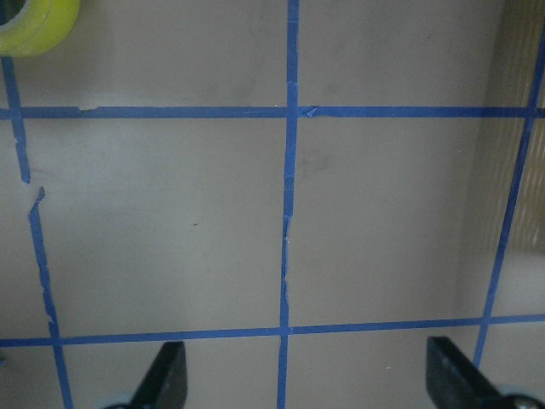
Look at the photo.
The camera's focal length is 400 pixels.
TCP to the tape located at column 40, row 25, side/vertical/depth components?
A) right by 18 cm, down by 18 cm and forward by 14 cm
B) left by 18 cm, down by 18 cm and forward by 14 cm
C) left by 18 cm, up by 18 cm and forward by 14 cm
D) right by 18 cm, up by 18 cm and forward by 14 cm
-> C
